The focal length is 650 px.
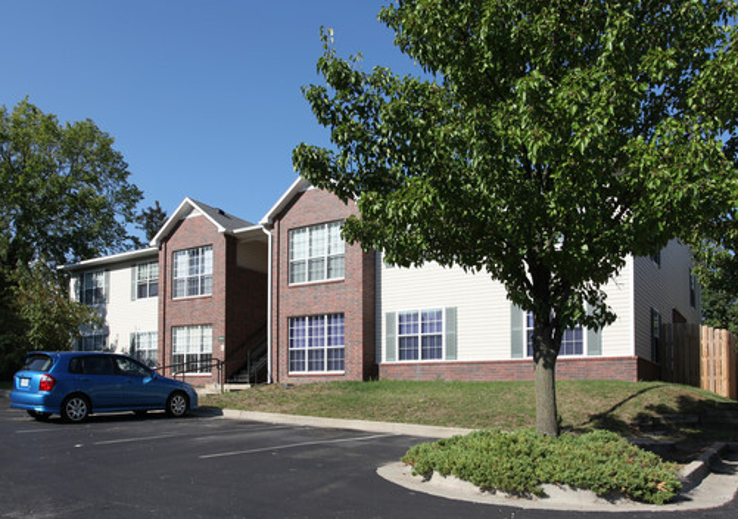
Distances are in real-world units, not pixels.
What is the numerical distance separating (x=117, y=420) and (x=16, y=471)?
7.43m

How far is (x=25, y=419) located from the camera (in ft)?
51.4

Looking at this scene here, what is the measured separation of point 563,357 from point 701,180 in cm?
1198

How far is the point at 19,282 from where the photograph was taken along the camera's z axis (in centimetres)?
2870

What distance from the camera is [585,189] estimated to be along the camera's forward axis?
7522 mm

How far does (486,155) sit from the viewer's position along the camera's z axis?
764 centimetres

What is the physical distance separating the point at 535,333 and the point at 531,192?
7.53ft

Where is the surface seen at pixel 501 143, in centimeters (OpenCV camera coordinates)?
(159, -138, 781)

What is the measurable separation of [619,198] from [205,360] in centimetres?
2022

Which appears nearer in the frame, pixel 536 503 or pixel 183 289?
pixel 536 503

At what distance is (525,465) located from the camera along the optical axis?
7440 millimetres

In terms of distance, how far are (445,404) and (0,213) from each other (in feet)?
99.9

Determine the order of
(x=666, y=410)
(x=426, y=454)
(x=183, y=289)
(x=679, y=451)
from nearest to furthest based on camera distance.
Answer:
(x=426, y=454) → (x=679, y=451) → (x=666, y=410) → (x=183, y=289)

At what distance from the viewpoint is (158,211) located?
6301 cm

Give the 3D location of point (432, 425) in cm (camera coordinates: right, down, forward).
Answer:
(142, 371, 1441)

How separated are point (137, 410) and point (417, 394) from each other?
7.21m

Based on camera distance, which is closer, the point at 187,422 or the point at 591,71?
the point at 591,71

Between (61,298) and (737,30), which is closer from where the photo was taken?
(737,30)

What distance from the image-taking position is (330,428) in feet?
48.2

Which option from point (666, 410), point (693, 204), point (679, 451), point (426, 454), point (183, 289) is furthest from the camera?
point (183, 289)

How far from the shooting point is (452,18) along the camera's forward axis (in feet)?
27.8

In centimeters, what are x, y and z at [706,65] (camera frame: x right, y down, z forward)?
(401, -230, 776)

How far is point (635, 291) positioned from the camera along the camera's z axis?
17.6 m
